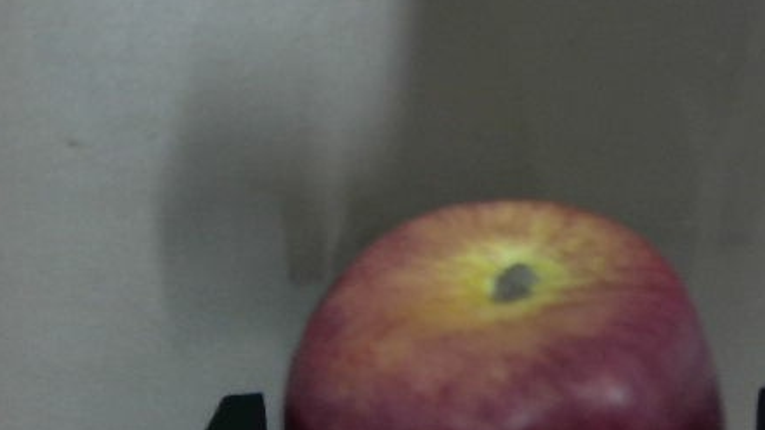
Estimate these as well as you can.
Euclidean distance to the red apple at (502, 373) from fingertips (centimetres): 2
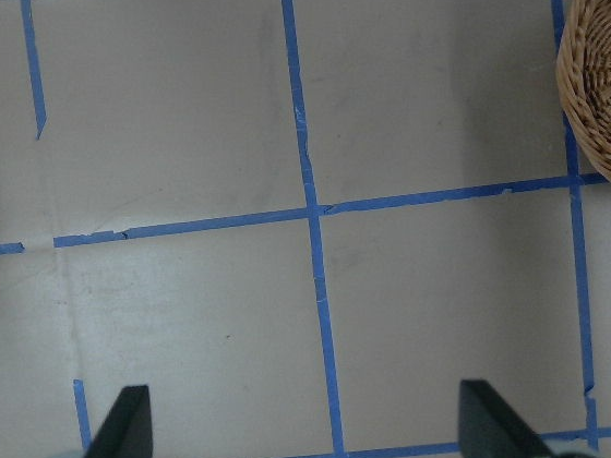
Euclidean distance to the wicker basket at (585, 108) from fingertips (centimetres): 35
